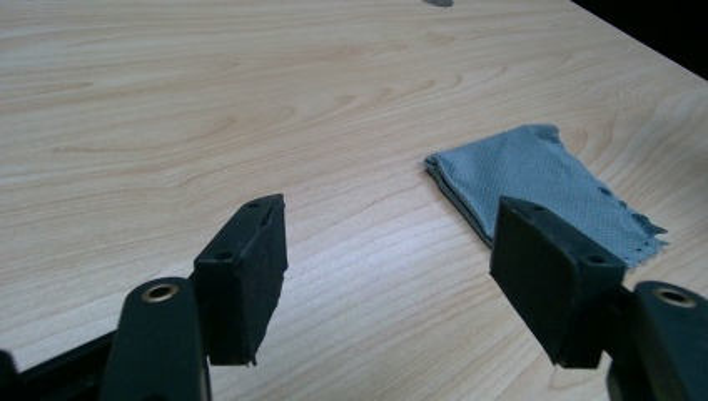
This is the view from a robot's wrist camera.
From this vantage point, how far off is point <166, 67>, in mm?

260

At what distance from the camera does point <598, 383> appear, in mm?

173

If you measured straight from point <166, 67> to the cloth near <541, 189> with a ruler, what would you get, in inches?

11.1

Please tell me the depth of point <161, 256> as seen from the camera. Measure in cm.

17.2

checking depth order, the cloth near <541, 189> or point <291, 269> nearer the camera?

point <291, 269>

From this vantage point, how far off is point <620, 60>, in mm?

433

